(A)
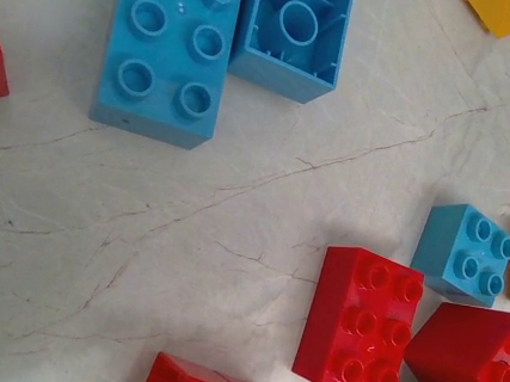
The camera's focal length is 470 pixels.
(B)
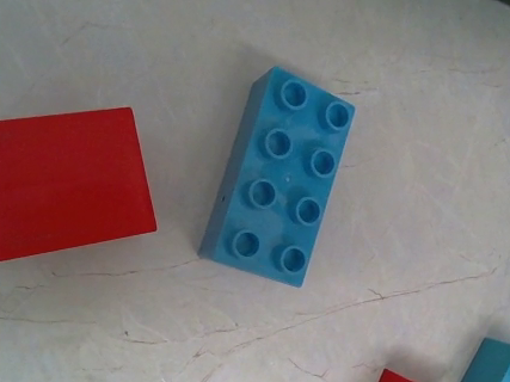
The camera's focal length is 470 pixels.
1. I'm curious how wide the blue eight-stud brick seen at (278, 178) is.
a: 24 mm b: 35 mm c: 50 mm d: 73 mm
b: 35 mm
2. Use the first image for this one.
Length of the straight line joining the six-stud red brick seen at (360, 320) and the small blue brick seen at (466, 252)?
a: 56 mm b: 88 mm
a: 56 mm
